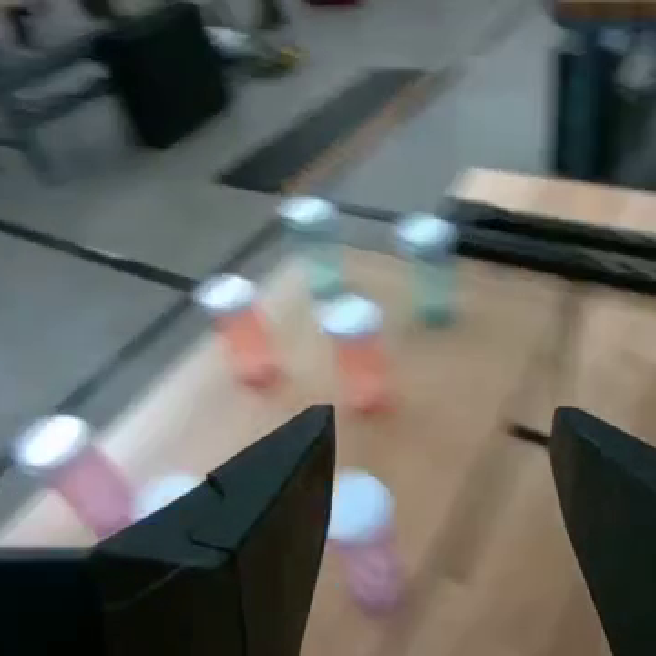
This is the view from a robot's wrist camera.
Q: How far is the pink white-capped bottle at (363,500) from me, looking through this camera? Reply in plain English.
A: The distance from the camera to the pink white-capped bottle at (363,500) is 0.206 m.
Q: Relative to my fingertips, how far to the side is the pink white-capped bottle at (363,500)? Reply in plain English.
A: Centering the tool tip on the pink white-capped bottle at (363,500) calls for a sideways translation of 0.024 m to the left.
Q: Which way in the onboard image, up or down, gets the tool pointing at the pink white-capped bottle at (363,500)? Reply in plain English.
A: For pointing at the pink white-capped bottle at (363,500), the required shift in the wrist image is down.
